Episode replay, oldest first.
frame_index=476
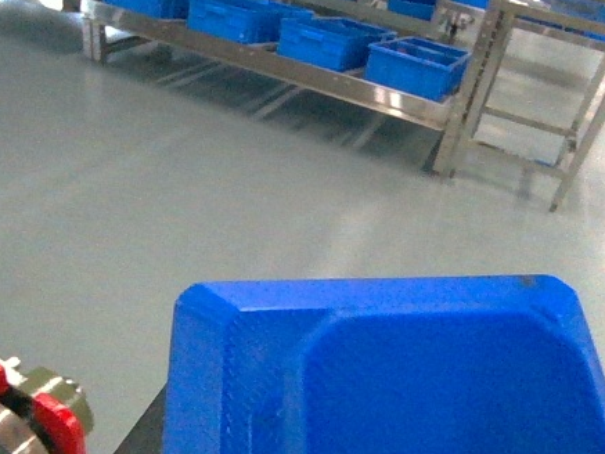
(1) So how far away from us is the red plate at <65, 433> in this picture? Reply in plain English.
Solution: Estimated at 38.4 centimetres.
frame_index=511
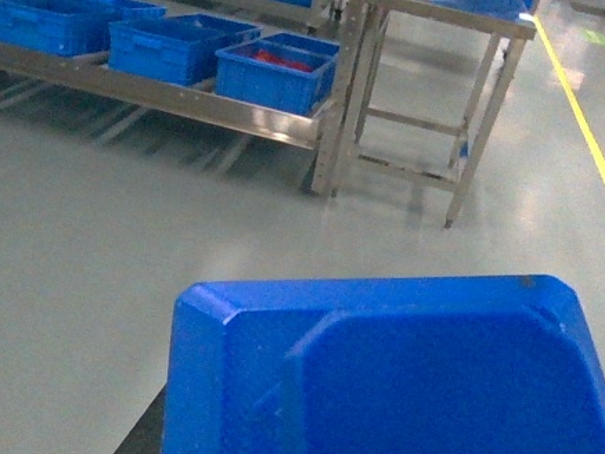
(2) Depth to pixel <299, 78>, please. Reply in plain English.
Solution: It's 189.0 centimetres away.
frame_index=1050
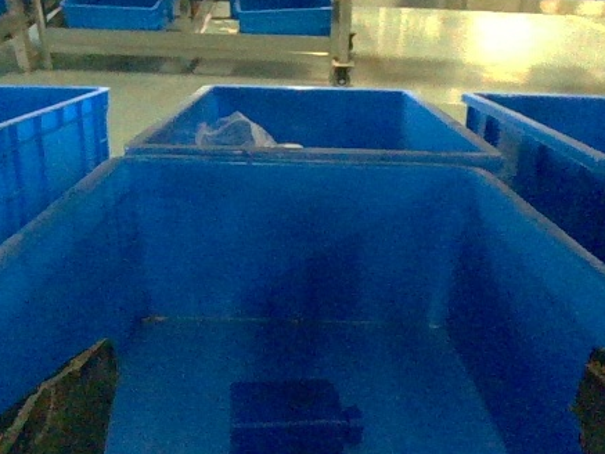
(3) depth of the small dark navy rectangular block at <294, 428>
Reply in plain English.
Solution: The camera is 34.2 centimetres from the small dark navy rectangular block at <294, 428>.
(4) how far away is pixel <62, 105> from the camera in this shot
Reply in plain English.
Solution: Approximately 76.0 centimetres.
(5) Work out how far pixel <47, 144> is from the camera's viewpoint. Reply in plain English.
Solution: Somewhere near 71.9 centimetres.
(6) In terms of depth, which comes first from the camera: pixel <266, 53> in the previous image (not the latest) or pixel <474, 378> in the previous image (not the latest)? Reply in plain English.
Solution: Pixel <474, 378> in the previous image (not the latest) is the nearer one.
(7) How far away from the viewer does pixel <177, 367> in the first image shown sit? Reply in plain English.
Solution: The camera is 6.7 centimetres from pixel <177, 367> in the first image shown.
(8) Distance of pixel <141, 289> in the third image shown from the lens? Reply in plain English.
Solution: It's 51.2 centimetres away.
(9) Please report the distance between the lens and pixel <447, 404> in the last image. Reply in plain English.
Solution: Pixel <447, 404> in the last image sits about 42.1 centimetres away.
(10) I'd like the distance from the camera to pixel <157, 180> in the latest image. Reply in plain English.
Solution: The depth is 48.6 centimetres.
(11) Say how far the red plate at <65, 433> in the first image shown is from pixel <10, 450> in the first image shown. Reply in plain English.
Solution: Roughly 3.7 centimetres in a straight line.
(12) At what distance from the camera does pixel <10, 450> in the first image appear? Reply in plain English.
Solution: It's 35.6 centimetres away.
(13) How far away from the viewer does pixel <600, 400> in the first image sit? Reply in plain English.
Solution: Pixel <600, 400> in the first image sits about 6.0 centimetres away.
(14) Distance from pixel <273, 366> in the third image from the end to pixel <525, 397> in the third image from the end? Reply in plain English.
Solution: Estimated: 2.9 centimetres.
